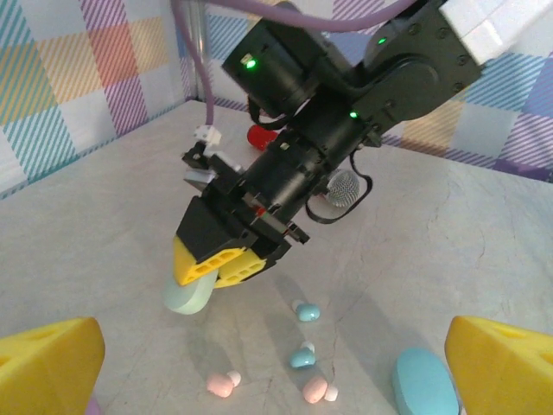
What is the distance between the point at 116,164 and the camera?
0.530m

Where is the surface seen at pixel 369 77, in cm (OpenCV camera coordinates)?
(6.7, -9.0, 23.0)

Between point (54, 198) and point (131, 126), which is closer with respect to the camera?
point (54, 198)

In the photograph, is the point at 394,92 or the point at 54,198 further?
the point at 54,198

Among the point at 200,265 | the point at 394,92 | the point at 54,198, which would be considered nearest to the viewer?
the point at 394,92

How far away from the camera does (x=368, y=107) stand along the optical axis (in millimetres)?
235

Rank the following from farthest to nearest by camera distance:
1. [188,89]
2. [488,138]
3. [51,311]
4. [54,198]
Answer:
[188,89] → [488,138] → [54,198] → [51,311]

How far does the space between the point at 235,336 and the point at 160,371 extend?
2.67 inches

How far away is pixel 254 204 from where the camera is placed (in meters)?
0.246

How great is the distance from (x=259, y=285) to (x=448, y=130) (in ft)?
1.647

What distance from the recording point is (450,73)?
0.715ft

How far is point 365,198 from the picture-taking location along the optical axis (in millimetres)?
485

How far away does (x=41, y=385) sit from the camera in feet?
0.223

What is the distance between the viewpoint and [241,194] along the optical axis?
0.257 meters

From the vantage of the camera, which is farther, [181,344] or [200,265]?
[181,344]

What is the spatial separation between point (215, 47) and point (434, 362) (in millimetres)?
722

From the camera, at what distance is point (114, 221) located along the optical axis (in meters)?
0.424

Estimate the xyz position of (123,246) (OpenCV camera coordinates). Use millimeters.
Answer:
(-171, 44, 389)

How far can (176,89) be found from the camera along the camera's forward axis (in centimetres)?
75.4

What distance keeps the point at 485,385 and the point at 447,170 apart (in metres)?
0.549

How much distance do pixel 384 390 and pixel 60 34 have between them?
0.605m

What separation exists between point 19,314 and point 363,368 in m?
0.317

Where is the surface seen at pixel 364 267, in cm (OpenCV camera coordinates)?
(10.3, 6.6, 37.8)
